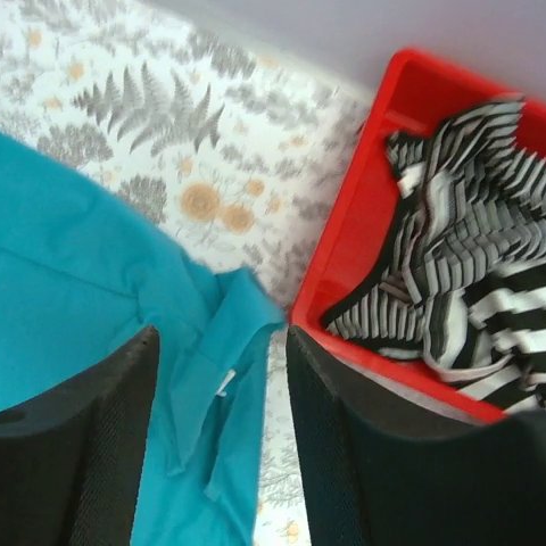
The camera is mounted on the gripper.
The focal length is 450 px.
Prompt: left or right: which way does the striped garment near <469, 264> go to reach the teal cloth near <9, 273>?
A. left
B. right
Response: A.

Prompt: Would advancing the gripper 35cm along its pointing direction leave the fingertips short of the point level with the striped garment near <469, 264>?
A. Yes
B. No
Response: B.

